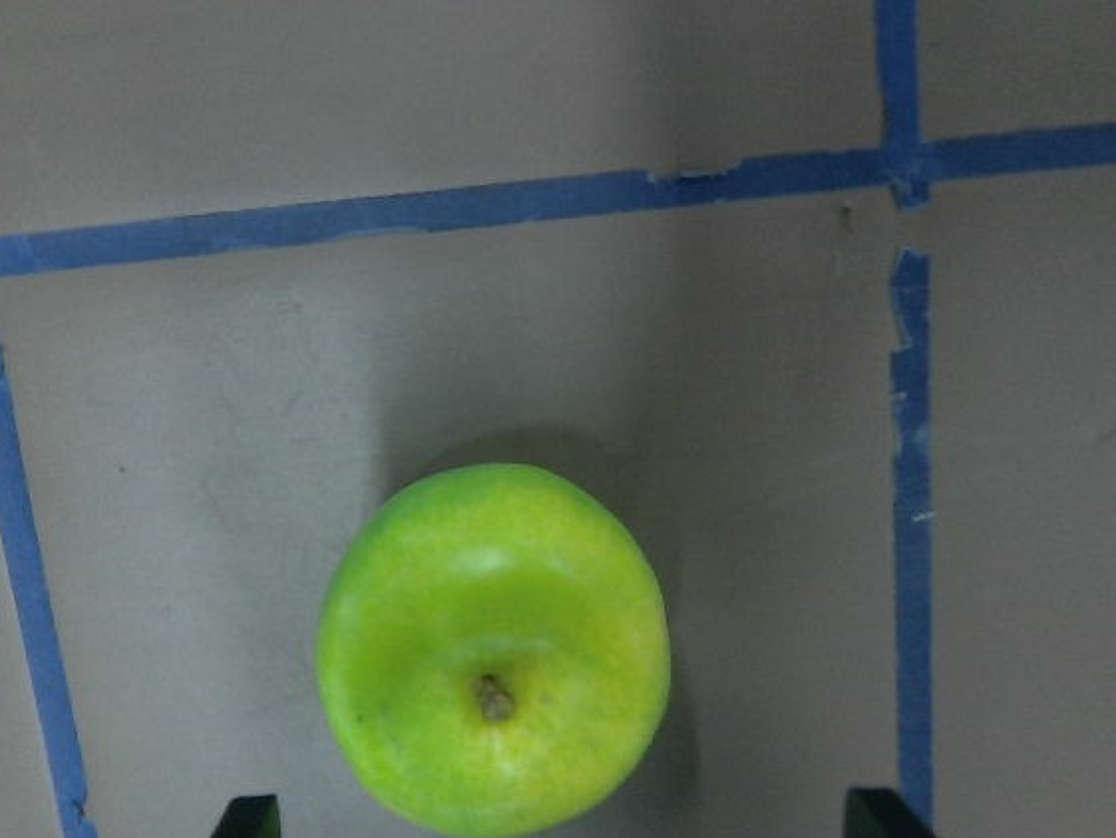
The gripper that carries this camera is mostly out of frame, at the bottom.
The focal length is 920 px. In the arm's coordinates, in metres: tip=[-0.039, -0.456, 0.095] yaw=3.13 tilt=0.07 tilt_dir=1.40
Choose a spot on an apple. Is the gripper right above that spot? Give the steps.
Apple: pixel (494, 637)
Going straight down, the gripper lands at: (547, 735)
Error right in the picture ≈ -0.011 m
Error up in the picture ≈ 0.020 m
Picture right, in the arm's axes = (cos(yaw), sin(yaw)) = (cos(3.13), sin(3.13)) = (-1.000, 0.012)
Picture up, in the arm's axes = (-sin(yaw), cos(yaw)) = (-0.012, -1.000)
Move = error right × picture right + error up × picture up = -0.011 × (-1.000, 0.012) + 0.020 × (-0.012, -1.000) = (0.011, -0.020) m
Target = tip + move = (-0.039, -0.456) + (0.011, -0.020) = (-0.028, -0.476) m
Length of the move = √(0.011² + (-0.020)²) = 0.023 m
Lined up (within 0.02 m)? 0.023 ≥ 0.02, so no
